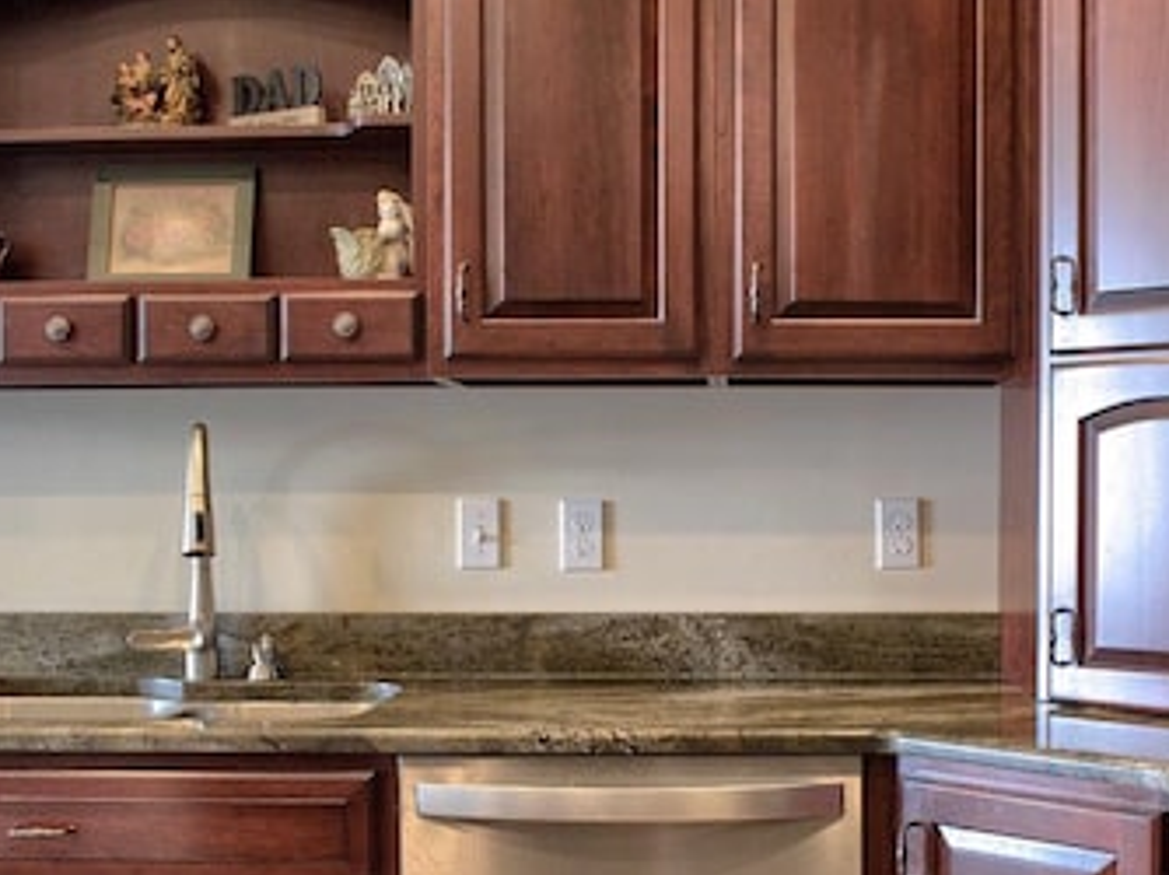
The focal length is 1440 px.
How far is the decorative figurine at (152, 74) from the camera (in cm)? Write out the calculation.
Edge pixels: (110, 95), (207, 95)
Real size: about 15.6 cm
Size in pixels = 207 - 110 = 97 px
Depth = focal length * real size / size in pixels = 1440 * 15.6 / 97 = 231.6 cm
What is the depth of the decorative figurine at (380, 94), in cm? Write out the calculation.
Edge pixels: (381, 55), (381, 121)
Real size: about 10.4 cm
Size in pixels = 121 - 55 = 66 px
Depth = focal length * real size / size in pixels = 1440 * 10.4 / 66 = 226.9 cm
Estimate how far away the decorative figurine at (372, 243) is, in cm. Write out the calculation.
Edge pixels: (380, 189), (379, 280)
Real size: about 14.1 cm
Size in pixels = sqrt((380 - 379)^2 + (280 - 189)^2) = 91 px
Depth = focal length * real size / size in pixels = 1440 * 14.1 / 91 = 223.1 cm
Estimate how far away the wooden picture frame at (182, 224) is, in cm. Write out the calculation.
Edge pixels: (89, 225), (255, 222)
Real size: about 27.2 cm
Size in pixels = sqrt((255 - 89)^2 + (225 - 222)^2) = 166 px
Depth = focal length * real size / size in pixels = 1440 * 27.2 / 166 = 236.0 cm
